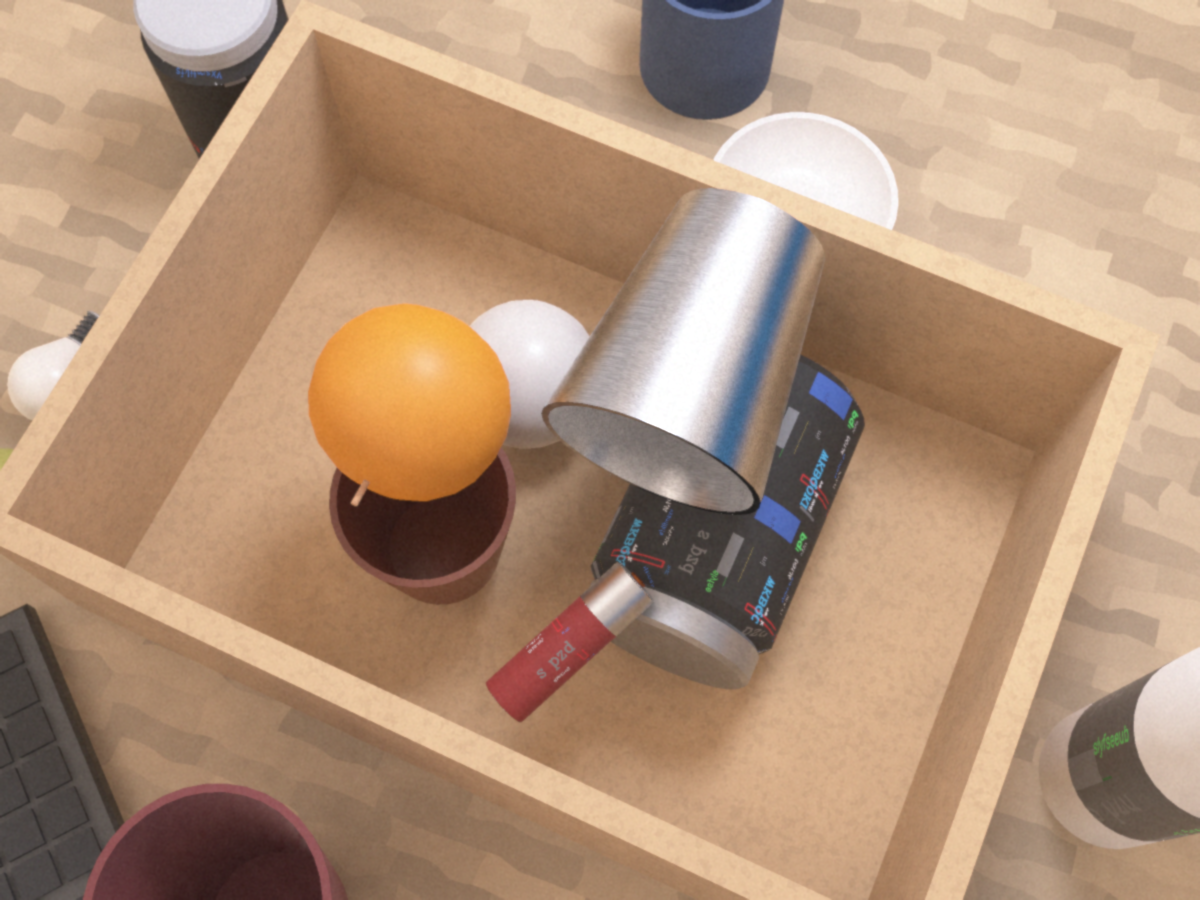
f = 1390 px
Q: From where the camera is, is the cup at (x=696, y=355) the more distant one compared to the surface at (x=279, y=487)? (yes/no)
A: no
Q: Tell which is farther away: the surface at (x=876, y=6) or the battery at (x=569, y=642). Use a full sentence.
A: Looking at the surface at (x=876, y=6) and the battery at (x=569, y=642), the one further back is the surface at (x=876, y=6).
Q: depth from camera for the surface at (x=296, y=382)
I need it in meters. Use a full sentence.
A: The distance between the lens and the surface at (x=296, y=382) is 0.663 m.
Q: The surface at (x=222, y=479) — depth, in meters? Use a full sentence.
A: The surface at (x=222, y=479) appears at a camera distance of 0.646 m.
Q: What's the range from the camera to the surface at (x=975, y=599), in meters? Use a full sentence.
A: The surface at (x=975, y=599) appears at a camera distance of 0.626 m.
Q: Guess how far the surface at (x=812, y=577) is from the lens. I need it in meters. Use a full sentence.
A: Measured from the camera, the surface at (x=812, y=577) is 0.630 m away.
